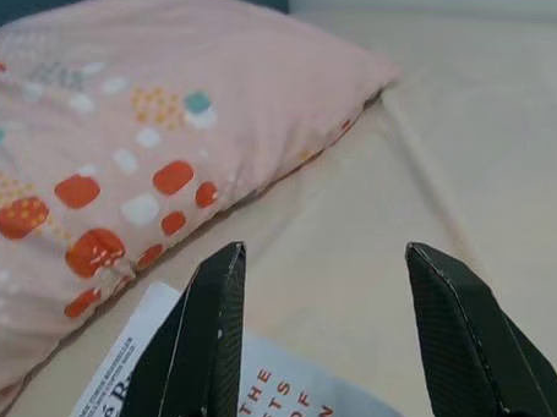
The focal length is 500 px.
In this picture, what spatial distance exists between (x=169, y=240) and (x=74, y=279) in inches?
3.48

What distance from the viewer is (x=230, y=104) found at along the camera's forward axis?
19.76 inches

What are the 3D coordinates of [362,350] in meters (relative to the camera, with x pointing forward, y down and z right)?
(0.346, 0.097, 0.058)

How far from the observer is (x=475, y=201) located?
0.465 metres

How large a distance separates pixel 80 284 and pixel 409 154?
34.8 centimetres

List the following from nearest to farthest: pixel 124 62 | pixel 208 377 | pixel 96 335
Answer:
1. pixel 208 377
2. pixel 96 335
3. pixel 124 62

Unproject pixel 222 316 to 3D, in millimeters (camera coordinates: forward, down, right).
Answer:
(84, 18, -9)

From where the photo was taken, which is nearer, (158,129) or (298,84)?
(158,129)

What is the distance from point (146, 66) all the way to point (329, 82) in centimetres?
21.0

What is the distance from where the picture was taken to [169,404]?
0.069m

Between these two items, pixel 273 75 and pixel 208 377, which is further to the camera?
pixel 273 75

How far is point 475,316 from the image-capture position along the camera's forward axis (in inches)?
3.19

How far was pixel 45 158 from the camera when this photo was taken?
392 mm

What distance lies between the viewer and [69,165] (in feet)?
1.296

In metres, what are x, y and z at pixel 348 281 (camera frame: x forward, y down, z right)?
(0.403, 0.058, 0.056)

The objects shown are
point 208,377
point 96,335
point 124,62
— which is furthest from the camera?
point 124,62

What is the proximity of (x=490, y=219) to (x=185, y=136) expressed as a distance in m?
0.282

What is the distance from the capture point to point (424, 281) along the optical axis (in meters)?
0.100

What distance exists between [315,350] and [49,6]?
1.829 ft

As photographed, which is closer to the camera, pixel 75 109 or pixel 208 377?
pixel 208 377

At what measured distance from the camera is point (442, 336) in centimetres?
8.8

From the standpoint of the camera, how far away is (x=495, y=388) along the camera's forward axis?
70 mm

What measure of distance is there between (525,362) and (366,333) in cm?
29.4
